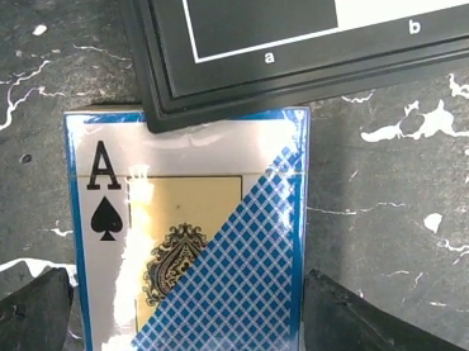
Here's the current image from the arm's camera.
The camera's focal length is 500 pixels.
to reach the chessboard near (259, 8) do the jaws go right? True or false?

true

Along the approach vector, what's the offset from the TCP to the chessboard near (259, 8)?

3.5cm

